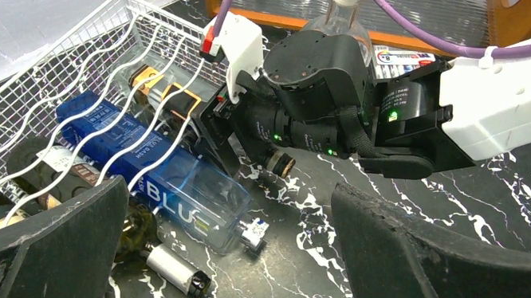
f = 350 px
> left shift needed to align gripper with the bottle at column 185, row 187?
Yes.
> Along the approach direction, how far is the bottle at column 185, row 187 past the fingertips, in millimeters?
132 millimeters more.
